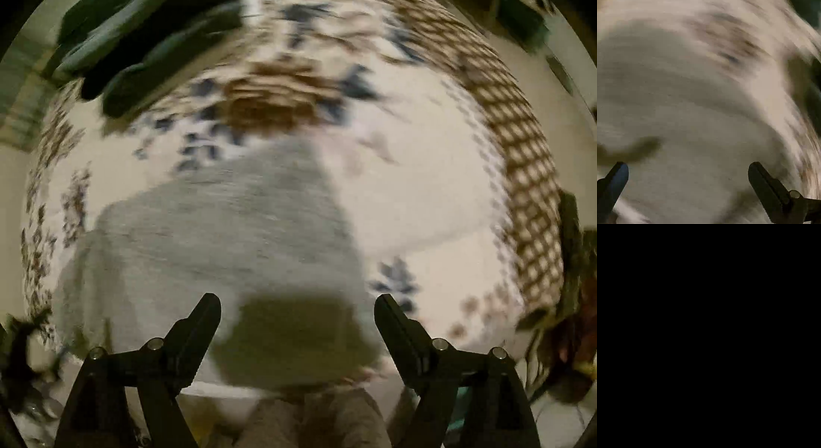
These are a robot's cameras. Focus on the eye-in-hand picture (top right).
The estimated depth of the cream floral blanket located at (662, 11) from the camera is 19.2 cm.
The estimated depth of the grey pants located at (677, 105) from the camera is 19.0 cm.
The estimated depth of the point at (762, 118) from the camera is 26.8 cm.
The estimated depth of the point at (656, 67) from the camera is 17.8 cm.
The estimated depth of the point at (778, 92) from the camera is 31.1 cm.
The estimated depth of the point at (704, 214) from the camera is 19.8 cm.
